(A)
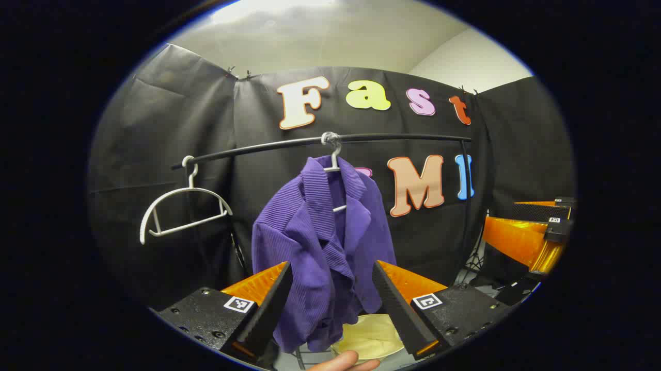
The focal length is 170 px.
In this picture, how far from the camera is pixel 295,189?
Maybe 0.250 m.
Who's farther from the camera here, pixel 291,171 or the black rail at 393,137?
The farther one is pixel 291,171.
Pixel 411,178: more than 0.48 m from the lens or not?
Yes
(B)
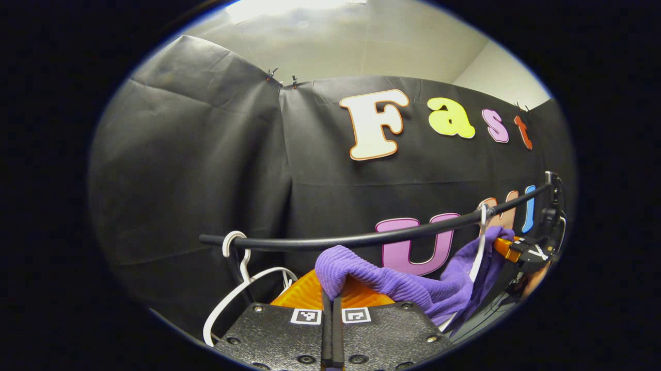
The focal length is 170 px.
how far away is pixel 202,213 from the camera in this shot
About 0.254 m.
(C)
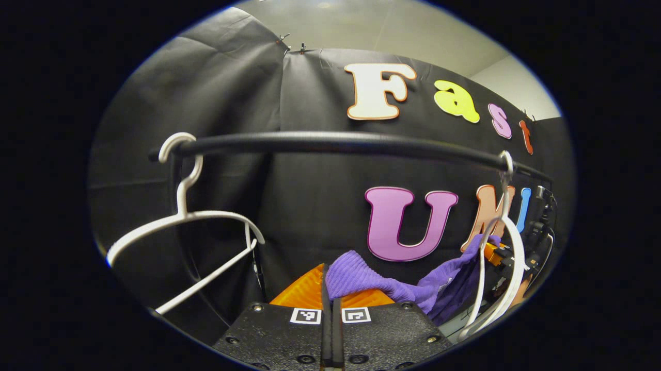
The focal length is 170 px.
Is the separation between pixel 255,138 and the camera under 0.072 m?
No
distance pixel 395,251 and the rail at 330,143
I'd say 0.493 m.
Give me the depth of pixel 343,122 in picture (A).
I'd estimate 0.692 m.
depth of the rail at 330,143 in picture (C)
That's 0.102 m.
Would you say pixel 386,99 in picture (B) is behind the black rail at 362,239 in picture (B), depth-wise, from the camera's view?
Yes
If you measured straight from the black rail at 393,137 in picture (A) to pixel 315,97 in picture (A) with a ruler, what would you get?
It comes to 0.532 m.
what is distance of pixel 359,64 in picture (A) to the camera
Looks like 0.724 m.
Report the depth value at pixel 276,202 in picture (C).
The camera is 0.445 m from pixel 276,202 in picture (C).
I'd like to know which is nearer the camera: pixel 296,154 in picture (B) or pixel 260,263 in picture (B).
It's pixel 260,263 in picture (B).
